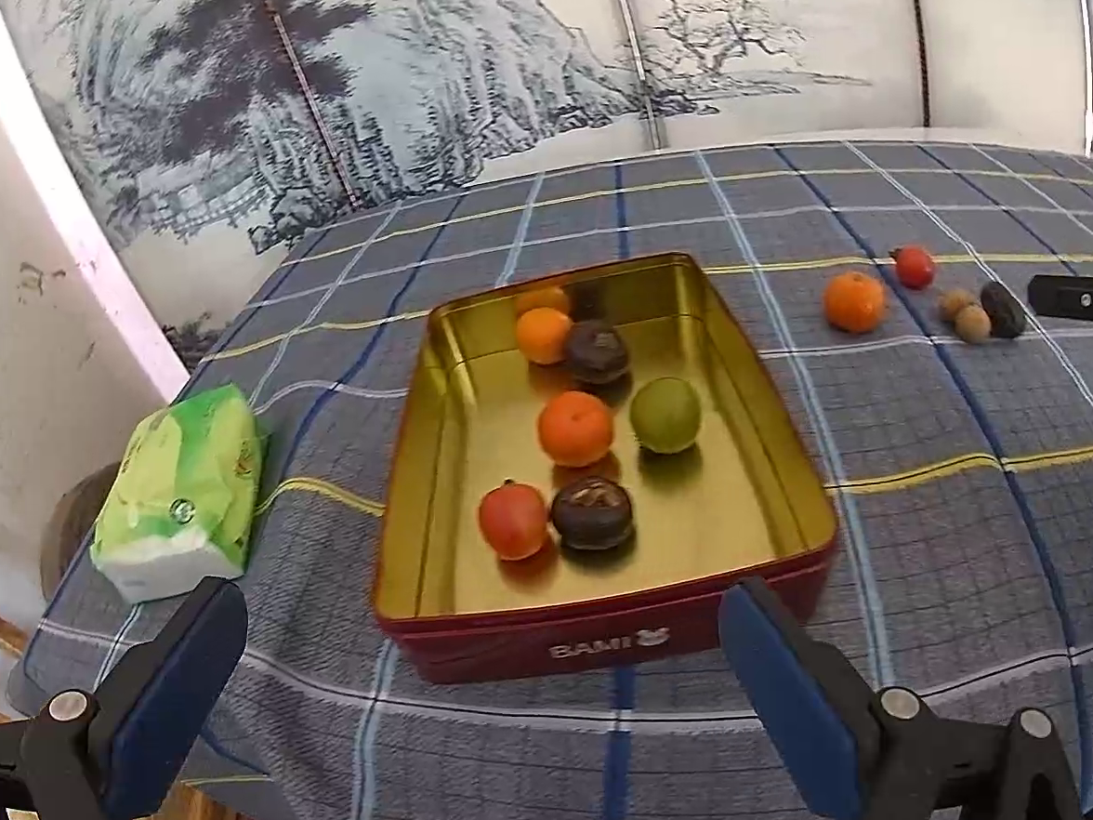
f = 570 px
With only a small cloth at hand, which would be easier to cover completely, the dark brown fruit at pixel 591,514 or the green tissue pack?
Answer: the dark brown fruit
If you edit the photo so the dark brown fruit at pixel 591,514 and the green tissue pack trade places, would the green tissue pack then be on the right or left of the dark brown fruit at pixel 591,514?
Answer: right
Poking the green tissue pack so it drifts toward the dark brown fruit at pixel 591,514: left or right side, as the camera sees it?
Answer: left
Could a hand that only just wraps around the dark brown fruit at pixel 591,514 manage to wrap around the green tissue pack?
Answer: no
